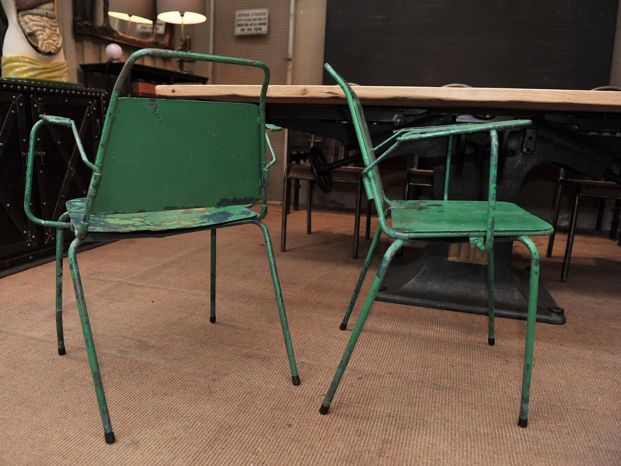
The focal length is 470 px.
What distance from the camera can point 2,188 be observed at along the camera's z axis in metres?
1.94

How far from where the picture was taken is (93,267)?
2144mm

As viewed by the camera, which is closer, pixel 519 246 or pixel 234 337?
pixel 234 337

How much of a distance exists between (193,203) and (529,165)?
4.26ft

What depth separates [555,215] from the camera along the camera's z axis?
8.19ft

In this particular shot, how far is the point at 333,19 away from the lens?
12.6 feet

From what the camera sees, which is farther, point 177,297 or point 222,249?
point 222,249

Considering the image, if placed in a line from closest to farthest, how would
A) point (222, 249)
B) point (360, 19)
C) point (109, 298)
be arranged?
point (109, 298) → point (222, 249) → point (360, 19)

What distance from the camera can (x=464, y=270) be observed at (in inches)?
72.0

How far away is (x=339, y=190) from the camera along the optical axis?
4.12 m

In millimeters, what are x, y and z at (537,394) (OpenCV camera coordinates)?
(576, 409, 1212)

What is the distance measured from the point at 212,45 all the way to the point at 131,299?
10.3ft

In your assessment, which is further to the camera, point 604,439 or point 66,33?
point 66,33

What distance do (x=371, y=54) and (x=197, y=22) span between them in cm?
137

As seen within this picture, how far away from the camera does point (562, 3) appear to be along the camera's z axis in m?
3.39

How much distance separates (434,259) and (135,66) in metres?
2.11

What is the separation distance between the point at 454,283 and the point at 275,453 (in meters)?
1.11

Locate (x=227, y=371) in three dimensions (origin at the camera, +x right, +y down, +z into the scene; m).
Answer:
(-0.22, 0.37, 1.26)

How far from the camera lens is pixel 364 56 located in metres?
3.80

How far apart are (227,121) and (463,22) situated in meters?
3.17

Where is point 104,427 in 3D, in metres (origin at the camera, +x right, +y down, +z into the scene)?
(-0.42, 0.40, 0.95)

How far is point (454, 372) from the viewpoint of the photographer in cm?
130

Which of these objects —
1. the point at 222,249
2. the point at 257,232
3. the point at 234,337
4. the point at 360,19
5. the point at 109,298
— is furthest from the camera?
the point at 360,19
